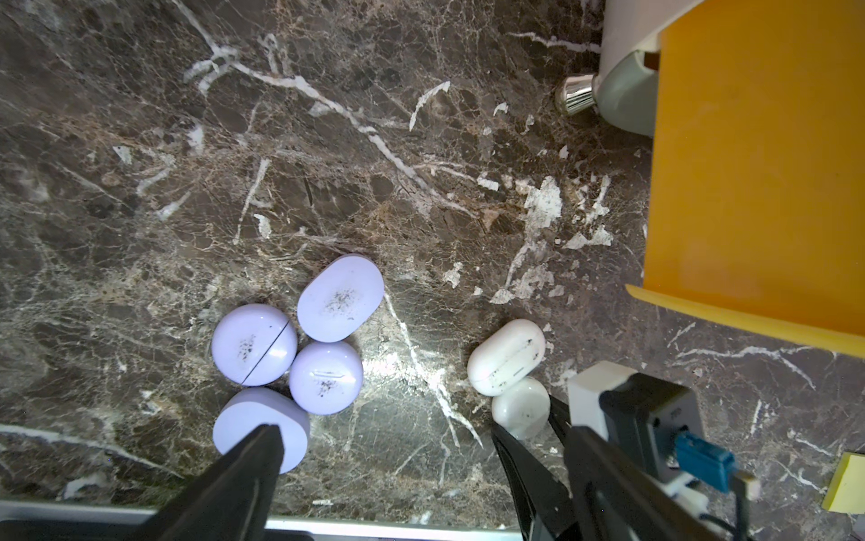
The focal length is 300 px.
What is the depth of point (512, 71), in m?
0.219
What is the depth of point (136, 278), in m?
0.186
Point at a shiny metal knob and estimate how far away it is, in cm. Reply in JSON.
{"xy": [575, 93], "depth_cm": 21.1}
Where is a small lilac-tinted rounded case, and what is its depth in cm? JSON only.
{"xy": [325, 378], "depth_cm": 20.0}
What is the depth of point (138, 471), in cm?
20.2
